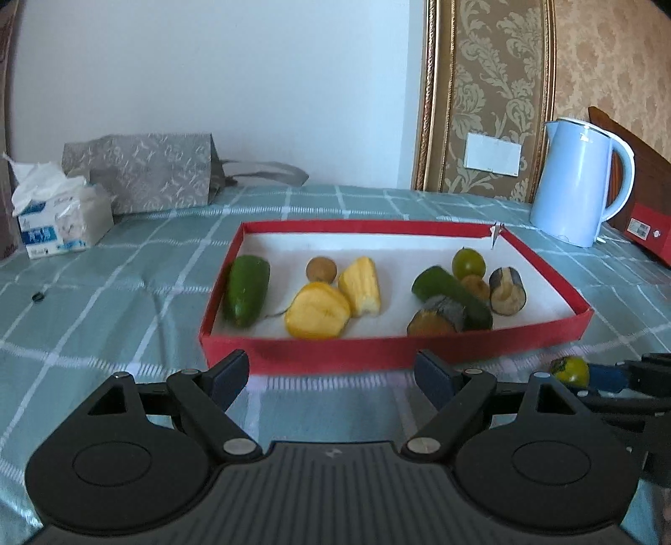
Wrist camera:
Depth comparison of pixel column 513, row 56 and pixel column 66, row 221: the farther is pixel column 513, row 56.
The camera sees pixel column 493, row 488 at a depth of 4.3 centimetres.
The real-world distance between pixel column 513, row 56 and pixel column 493, row 488 is approximately 90.6 centimetres.
The vector from pixel column 527, row 310 to pixel column 539, row 135 has a length of 68.8 centimetres.
Of the two, pixel column 539, row 135 and pixel column 173, row 464, the one nearest the camera is pixel column 173, row 464.
The estimated depth of pixel column 527, row 310 from the camera is 26.4 centimetres.
A string stretched from pixel column 66, row 221 to pixel column 173, row 464 would measure 42.1 centimetres.
